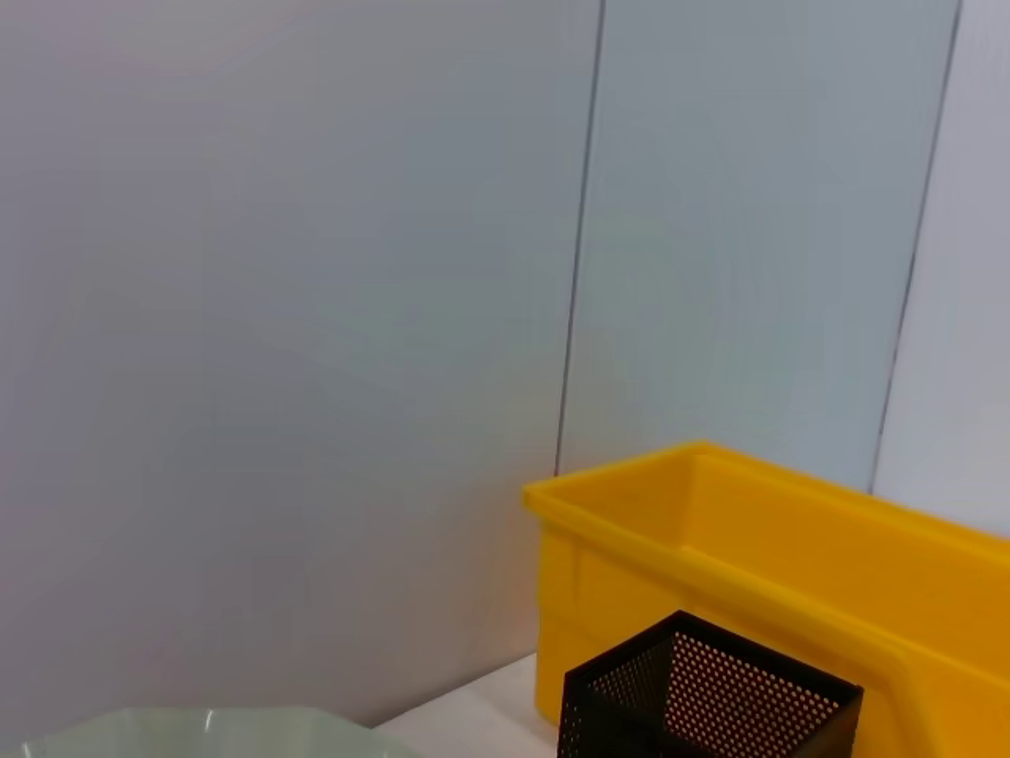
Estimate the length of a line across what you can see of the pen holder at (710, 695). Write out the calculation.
Actual size ≈ 9.9 cm
Edges: (564, 684), (852, 684)
Size in pixels = 852 - 564 = 288 px
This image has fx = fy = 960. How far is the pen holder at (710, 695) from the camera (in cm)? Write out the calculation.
Depth = focal length * actual size / size in pixels = 960 * 9.9 / 288 = 33.0 cm
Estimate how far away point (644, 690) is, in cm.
35.8
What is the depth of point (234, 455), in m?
0.381
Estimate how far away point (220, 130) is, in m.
0.350
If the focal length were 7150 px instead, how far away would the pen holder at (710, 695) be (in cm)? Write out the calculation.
Depth = focal length * actual size / size in pixels = 7150 * 9.9 / 288 = 245.8 cm
